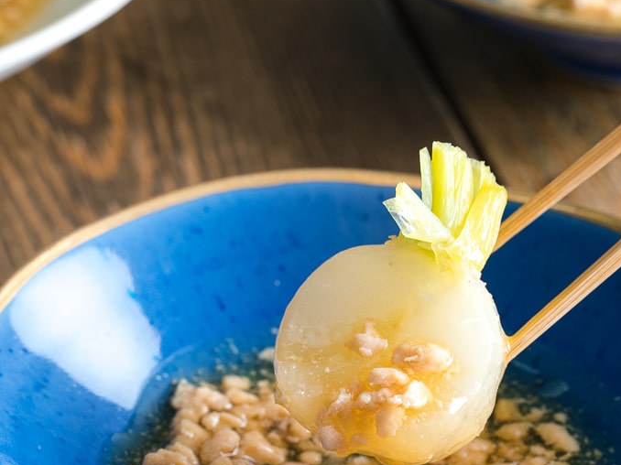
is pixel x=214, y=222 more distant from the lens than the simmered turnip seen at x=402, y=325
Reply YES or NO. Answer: YES
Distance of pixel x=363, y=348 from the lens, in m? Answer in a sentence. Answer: The distance between the lens and pixel x=363, y=348 is 0.371m.
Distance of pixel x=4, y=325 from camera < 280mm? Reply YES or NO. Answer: NO
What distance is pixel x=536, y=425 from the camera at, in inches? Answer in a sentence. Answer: In camera coordinates, pixel x=536, y=425 has a depth of 16.4in.
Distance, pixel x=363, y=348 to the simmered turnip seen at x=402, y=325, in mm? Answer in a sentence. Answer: Pixel x=363, y=348 and the simmered turnip seen at x=402, y=325 sit about 9mm from each other.
